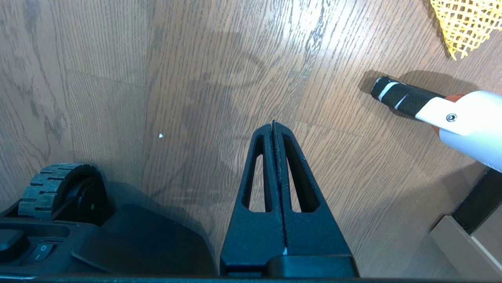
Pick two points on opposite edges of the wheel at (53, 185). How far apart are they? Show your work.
Real size: about 6.3 cm
Edge pixels: (42, 169), (64, 201)
Size in pixels = sqrt((64 - 42)^2 + (201 - 169)^2) = 39 px
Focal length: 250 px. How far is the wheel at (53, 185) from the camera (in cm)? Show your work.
Distance = focal length * real size / size in pixels = 250 * 6.3 / 39 = 40.4 cm
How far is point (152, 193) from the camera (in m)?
0.510
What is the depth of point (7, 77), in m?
0.410
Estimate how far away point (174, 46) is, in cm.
38.0
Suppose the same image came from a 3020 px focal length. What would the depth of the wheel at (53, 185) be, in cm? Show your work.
Distance = focal length * real size / size in pixels = 3020 * 6.3 / 39 = 487.8 cm
